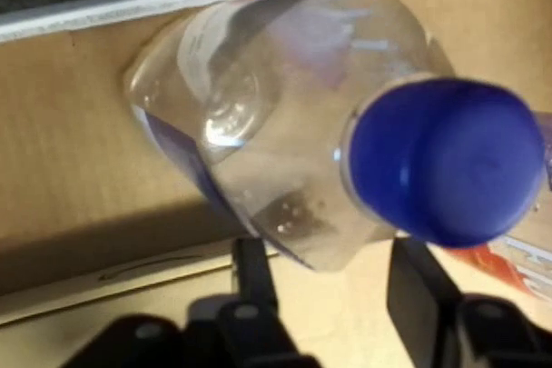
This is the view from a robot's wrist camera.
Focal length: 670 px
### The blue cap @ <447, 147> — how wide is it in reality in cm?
3.4 centimetres.

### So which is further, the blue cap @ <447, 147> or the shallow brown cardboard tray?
The shallow brown cardboard tray.

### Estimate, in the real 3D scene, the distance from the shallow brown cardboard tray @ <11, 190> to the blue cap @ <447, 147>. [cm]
20.0 centimetres.

